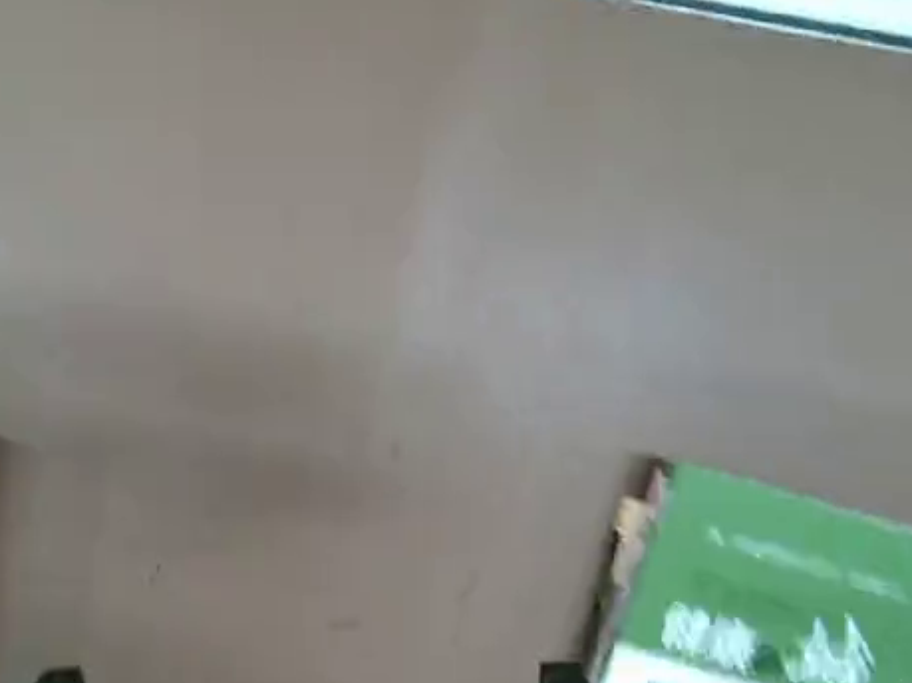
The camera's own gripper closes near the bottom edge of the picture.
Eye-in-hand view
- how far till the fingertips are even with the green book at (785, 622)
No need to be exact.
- It's 28 cm.
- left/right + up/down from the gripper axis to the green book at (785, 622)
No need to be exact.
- Shift 25 cm to the right and 11 cm down.
